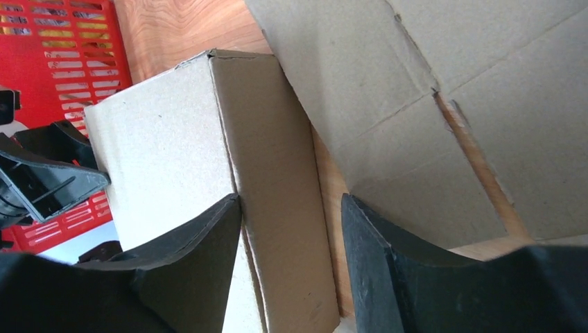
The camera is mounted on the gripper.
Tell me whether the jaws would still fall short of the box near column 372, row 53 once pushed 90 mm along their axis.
nope
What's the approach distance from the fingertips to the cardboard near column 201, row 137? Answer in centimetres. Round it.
Roughly 3 cm.
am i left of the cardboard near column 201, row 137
nope
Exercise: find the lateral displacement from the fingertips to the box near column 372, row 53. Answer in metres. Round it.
Probably 0.04 m to the right.
